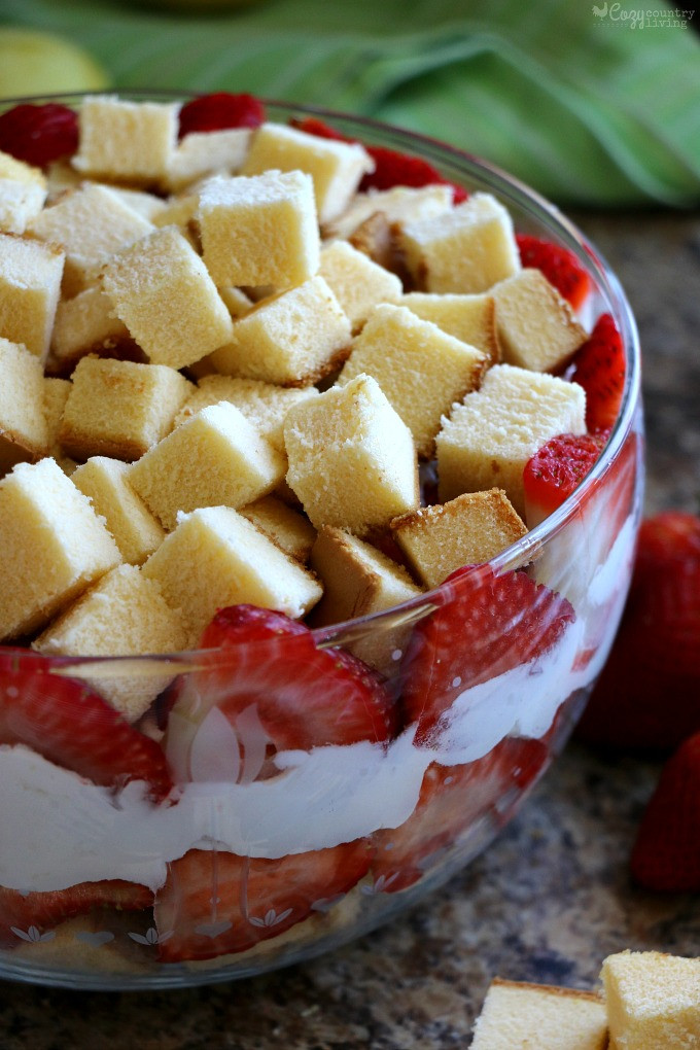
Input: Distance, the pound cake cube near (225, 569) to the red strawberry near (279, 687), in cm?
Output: 2.7 cm
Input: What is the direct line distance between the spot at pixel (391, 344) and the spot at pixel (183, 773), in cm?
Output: 11.3 cm
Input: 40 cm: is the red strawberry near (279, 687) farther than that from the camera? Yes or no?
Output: No
